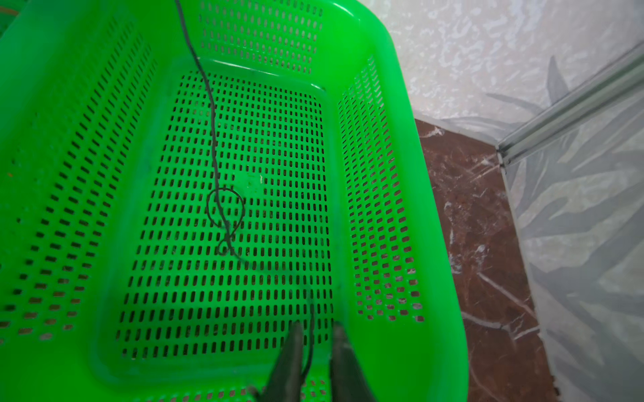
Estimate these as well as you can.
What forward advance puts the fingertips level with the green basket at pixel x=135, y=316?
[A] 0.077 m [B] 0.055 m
[B] 0.055 m
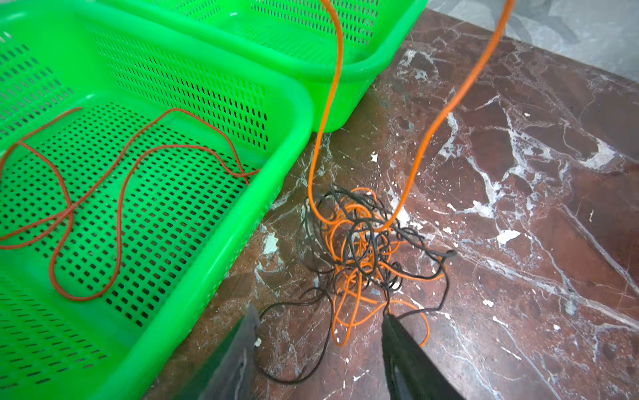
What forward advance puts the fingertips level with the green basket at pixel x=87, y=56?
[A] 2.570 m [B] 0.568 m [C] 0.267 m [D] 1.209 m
[C] 0.267 m
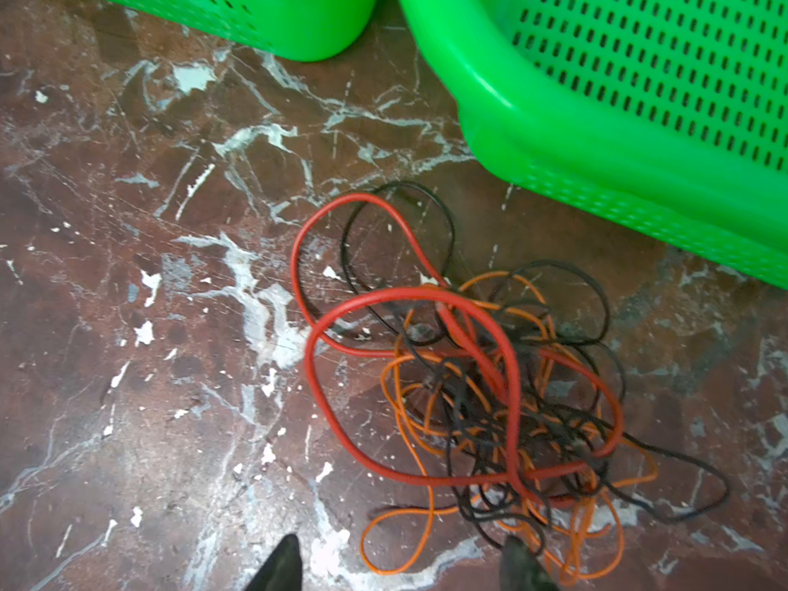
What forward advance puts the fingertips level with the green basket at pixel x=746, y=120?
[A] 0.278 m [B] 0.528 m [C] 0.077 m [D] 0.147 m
[D] 0.147 m
